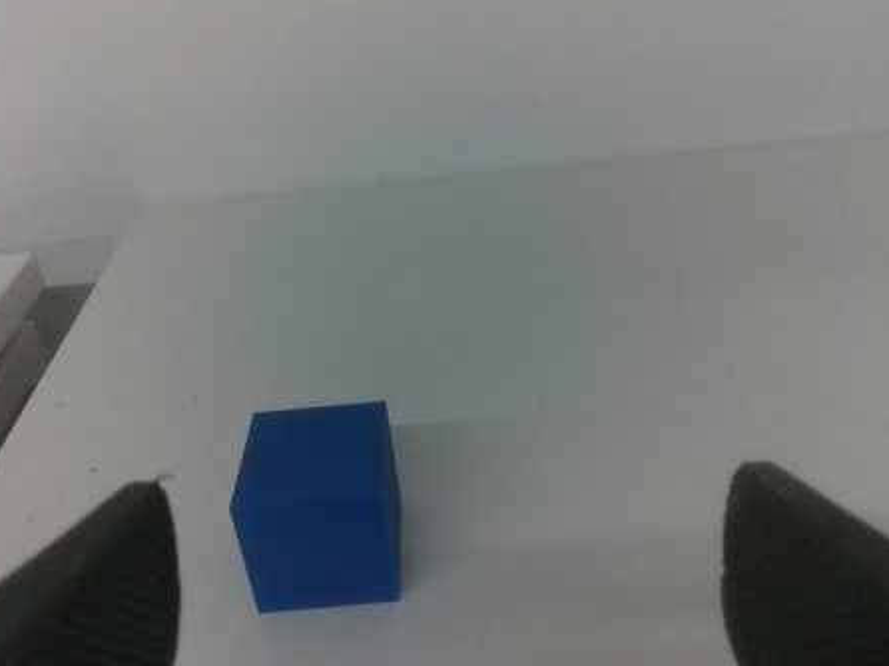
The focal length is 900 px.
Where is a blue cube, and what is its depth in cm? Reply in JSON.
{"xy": [315, 509], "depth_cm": 28.7}
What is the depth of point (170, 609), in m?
0.115
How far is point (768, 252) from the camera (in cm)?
49.5
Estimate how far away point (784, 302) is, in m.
0.451
